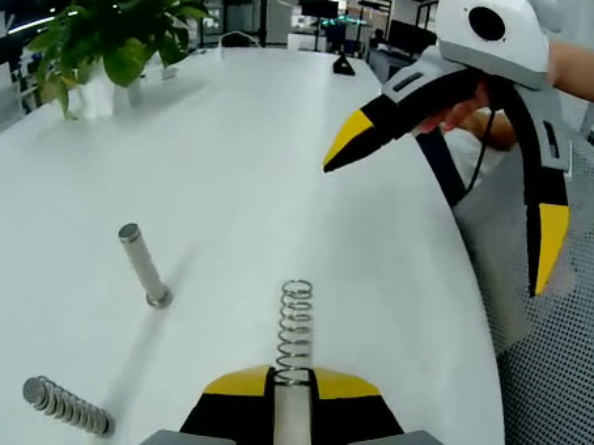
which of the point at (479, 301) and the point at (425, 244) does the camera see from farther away The point at (425, 244).
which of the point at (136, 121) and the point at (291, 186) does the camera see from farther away The point at (136, 121).
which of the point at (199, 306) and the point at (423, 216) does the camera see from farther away The point at (423, 216).
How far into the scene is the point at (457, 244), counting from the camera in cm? Roughly 22.4cm.
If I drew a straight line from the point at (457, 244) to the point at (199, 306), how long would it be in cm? Roughly 22.1cm.
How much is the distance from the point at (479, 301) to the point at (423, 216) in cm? Roughly 10.0cm.
